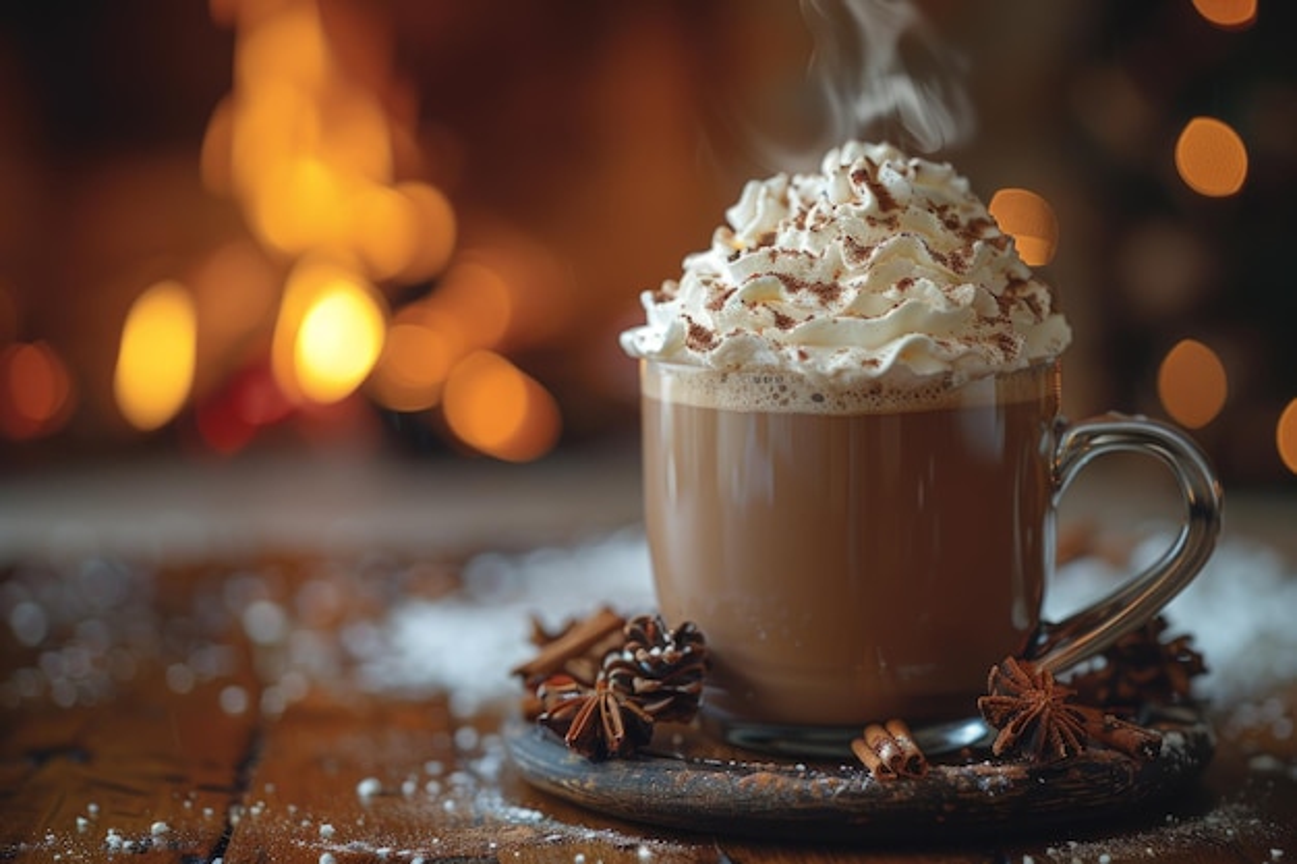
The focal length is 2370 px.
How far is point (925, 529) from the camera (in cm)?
48.8
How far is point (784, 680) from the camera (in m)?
0.497
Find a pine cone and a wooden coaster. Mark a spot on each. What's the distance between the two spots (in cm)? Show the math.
Pine cone: at (659, 668), depth ~ 49.4 cm
Wooden coaster: at (852, 790), depth ~ 46.1 cm
Difference across the image ~ 4.3 cm
Depth difference = 49.4 - 46.1 = 3.3 cm
Distance = sqrt(difference across the image**2 + depth difference**2) = sqrt(4.3**2 + 3.3**2) = 5.4 cm
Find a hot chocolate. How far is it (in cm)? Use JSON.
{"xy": [871, 454], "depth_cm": 48.5}
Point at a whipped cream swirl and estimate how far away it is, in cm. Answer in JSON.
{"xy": [854, 282], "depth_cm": 48.9}
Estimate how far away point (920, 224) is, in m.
0.504
